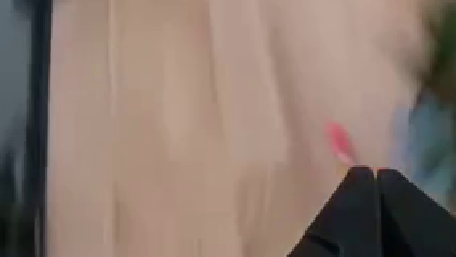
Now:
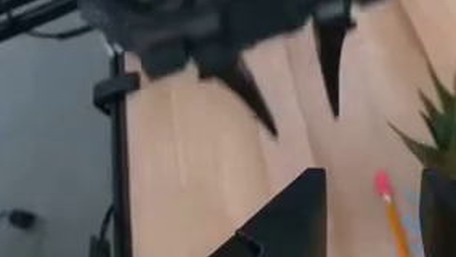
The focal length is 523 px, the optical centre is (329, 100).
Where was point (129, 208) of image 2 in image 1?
[46, 128]
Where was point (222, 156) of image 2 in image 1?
[165, 71]
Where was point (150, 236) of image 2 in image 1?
[69, 163]
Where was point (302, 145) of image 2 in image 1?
[264, 62]
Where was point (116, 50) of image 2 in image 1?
out of view
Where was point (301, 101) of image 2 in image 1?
[265, 10]
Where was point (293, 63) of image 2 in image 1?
out of view
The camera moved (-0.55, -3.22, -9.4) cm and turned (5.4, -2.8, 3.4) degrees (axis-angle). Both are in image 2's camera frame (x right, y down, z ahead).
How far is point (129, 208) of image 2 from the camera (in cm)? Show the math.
Match in image 1: (46, 128)
Lens distortion: small
Corrected for the turn = (46, 128) rotated by (-5.4, 2.8, -3.4) degrees = (79, 192)
Disparity in x = 79 - 129 = -50 px
Pixels from centre = 79 - 329 = -250 px
Depth = (focal length * move right - pixels from centre * move ahead) / disparity = (523 * (-0.55) - (-250) * (-9.4)) / (-50) = (-287.65 - 2350) / (-50) = -2637.65 / (-50) = 52.8 cm
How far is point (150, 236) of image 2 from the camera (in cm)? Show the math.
Match in image 1: (69, 163)
Lens distortion: small
Corrected for the turn = (69, 163) rotated by (-5.4, 2.8, -3.4) degrees = (102, 226)
Disparity in x = 102 - 150 = -48 px
Pixels from centre = 102 - 329 = -227 px
Depth = (focal length * move right - pixels from centre * move ahead) / disparity = (523 * (-0.55) - (-227) * (-9.4)) / (-48) = (-287.65 - 2133.8) / (-48) = -2421.45 / (-48) = 50.4 cm
